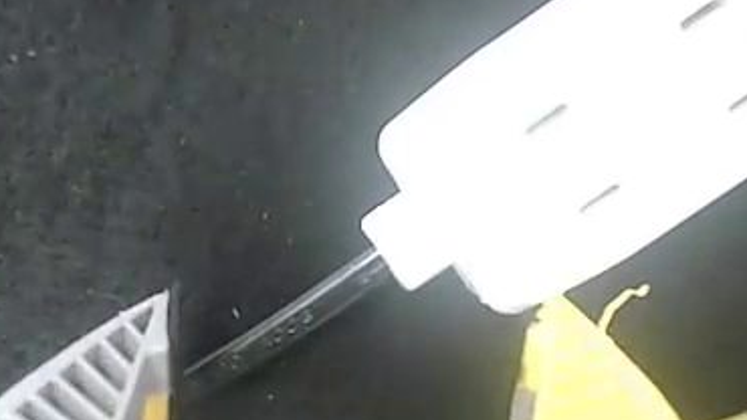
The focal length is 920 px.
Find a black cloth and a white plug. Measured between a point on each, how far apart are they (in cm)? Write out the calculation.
Black cloth: pixel (47, 19), depth ≈ 12.4 cm
White plug: pixel (657, 83), depth ≈ 10.6 cm
Gap in the image plane ≈ 7.5 cm
Depth gap = 12.4 - 10.6 = 1.8 cm
Straight-line distance = √(gap in the image plane² + depth gap²) = √(7.5² + 1.8²) = 7.7 cm
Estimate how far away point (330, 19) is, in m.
0.127
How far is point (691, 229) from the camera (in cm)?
13.5
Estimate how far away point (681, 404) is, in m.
0.139
